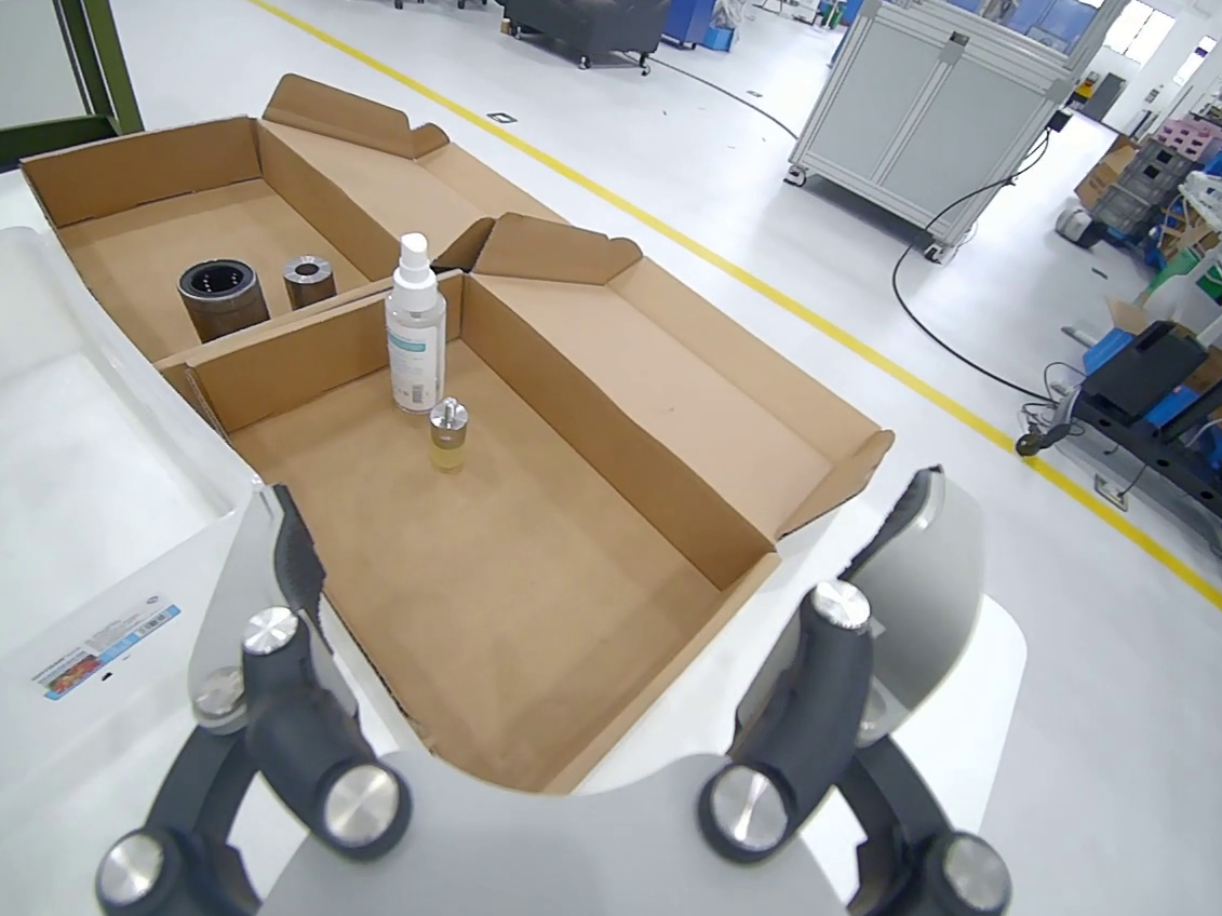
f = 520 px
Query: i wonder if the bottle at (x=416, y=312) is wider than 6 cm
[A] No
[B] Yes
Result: A
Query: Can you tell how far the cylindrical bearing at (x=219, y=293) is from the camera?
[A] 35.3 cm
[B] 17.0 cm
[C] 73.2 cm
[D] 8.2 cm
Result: A
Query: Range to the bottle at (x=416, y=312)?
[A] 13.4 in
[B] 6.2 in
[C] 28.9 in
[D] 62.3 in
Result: A
